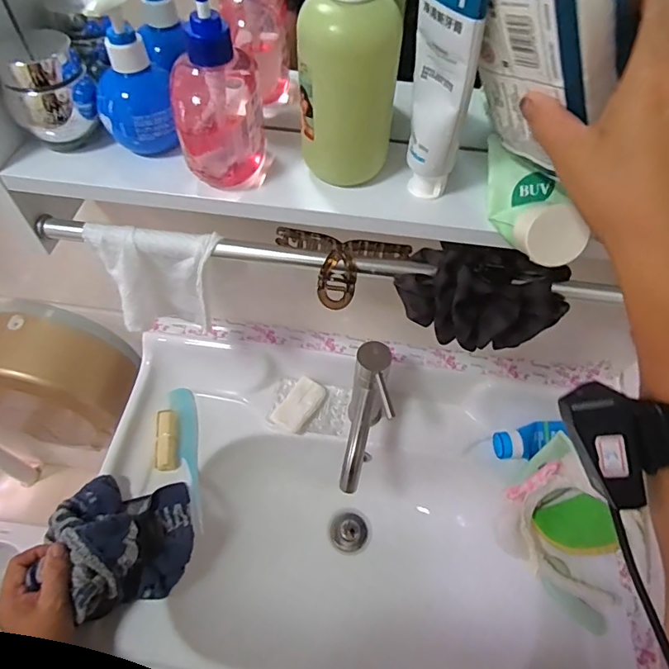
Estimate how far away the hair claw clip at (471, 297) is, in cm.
42.4
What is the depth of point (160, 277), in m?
0.45
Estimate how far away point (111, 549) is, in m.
0.54
